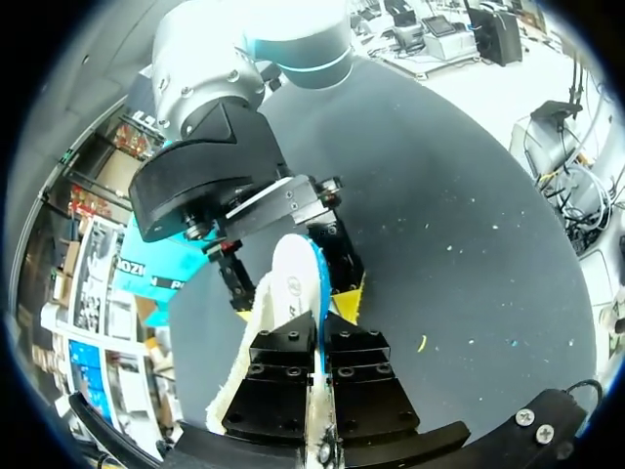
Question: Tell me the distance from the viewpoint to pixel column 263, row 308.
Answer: approximately 15.4cm

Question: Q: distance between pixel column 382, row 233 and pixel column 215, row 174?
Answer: approximately 13.5cm

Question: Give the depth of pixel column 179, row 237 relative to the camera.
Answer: approximately 27.2cm

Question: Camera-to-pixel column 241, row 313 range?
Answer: approximately 17.2cm

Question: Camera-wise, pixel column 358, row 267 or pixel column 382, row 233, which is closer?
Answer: pixel column 358, row 267

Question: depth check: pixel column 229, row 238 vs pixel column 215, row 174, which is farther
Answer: pixel column 229, row 238

